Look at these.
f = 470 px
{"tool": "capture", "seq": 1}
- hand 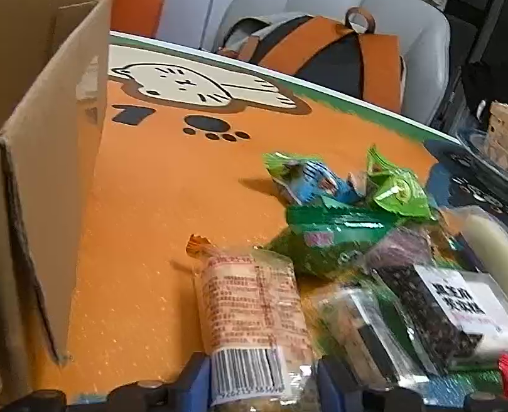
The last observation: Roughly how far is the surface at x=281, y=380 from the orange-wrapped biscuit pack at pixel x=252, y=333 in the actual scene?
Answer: 2.2 cm.
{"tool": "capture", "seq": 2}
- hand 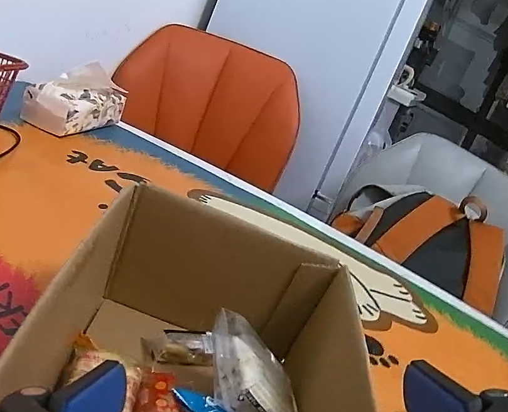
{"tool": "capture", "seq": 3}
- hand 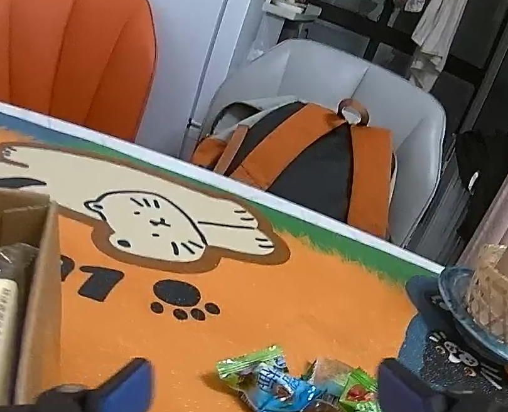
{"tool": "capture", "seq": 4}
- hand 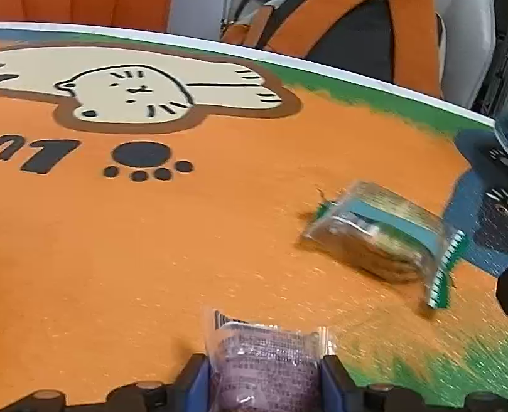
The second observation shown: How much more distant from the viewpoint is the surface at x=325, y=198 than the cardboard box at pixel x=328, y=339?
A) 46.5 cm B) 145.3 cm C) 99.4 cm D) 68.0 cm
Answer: C
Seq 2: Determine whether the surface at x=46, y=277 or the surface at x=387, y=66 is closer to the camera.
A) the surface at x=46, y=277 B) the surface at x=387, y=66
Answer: A
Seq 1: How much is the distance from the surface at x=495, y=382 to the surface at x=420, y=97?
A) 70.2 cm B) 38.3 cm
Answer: A
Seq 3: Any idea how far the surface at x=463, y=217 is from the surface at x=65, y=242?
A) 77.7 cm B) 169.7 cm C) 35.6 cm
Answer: B
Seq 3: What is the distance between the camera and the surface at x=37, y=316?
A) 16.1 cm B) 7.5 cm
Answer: A
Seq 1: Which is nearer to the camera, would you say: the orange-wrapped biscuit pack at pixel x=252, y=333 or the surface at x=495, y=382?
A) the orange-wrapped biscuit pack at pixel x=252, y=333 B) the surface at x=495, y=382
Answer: A
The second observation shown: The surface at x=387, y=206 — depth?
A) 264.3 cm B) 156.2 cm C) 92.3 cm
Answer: C
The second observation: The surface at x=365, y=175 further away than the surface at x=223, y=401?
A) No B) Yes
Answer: B
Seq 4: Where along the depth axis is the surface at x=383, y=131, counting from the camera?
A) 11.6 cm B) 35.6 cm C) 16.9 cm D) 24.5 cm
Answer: B
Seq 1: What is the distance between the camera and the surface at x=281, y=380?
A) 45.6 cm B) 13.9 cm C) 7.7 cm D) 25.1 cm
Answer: B
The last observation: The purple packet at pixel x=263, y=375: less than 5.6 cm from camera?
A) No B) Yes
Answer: A
